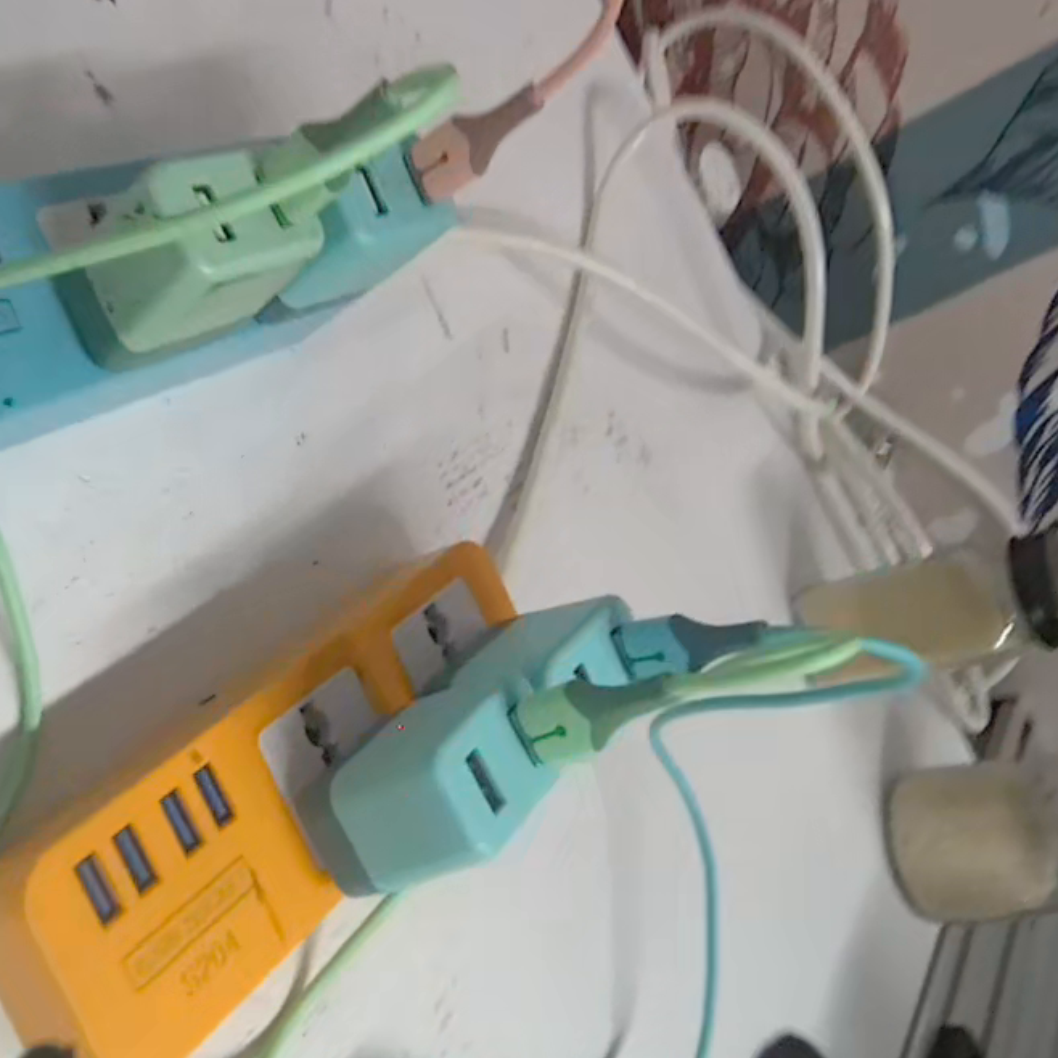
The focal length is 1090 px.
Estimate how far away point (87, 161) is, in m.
0.299
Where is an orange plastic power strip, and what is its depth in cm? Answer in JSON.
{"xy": [134, 914], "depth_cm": 21.6}
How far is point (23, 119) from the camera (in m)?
0.288
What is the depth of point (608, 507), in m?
0.415
